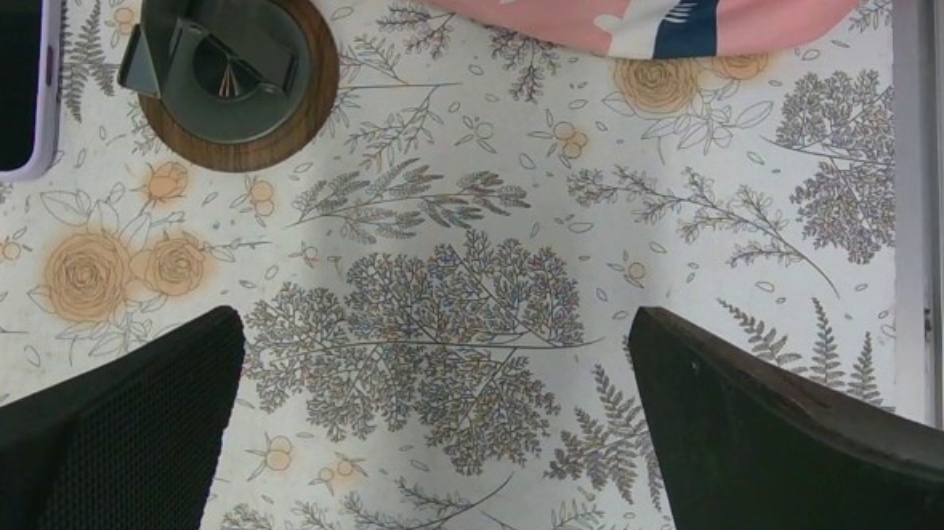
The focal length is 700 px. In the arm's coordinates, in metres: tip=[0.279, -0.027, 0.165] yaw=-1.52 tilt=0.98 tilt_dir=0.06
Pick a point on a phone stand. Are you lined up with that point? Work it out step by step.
Phone stand: at (228, 119)
Going straight down, the gripper lands at: (446, 318)
Offset right in the picture ≈ -0.099 m
Offset up in the picture ≈ 0.090 m
Picture right, in the arm's axes = (cos(yaw), sin(yaw)) = (cos(-1.52), sin(-1.52)) = (0.051, -0.999)
Picture up, in the arm's axes = (-sin(yaw), cos(yaw)) = (0.999, 0.051)
Move = offset right · picture right + offset up · picture up = -0.099 · (0.051, -0.999) + 0.090 · (0.999, 0.051) = (0.085, 0.103) m
New position = tip + move = (0.279, -0.027) + (0.085, 0.103) = (0.364, 0.076) m
Distance to move = √(0.085² + 0.103²) = 0.134 m
Lined up (within 0.02 m)? 0.134 ≥ 0.02, so no
